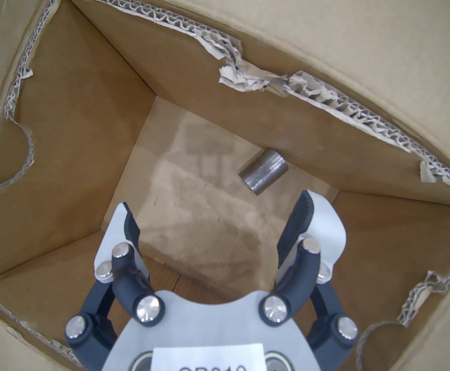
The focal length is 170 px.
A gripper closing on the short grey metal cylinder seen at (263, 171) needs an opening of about 2.2 in.
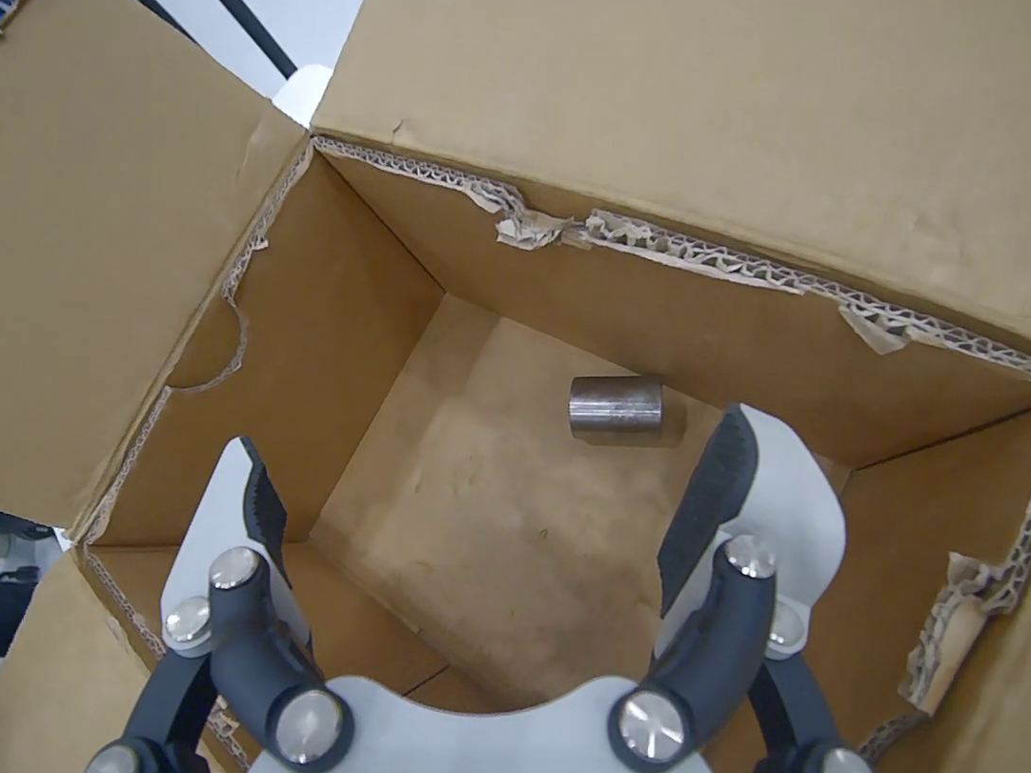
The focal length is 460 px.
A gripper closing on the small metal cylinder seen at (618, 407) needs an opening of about 2.1 in.
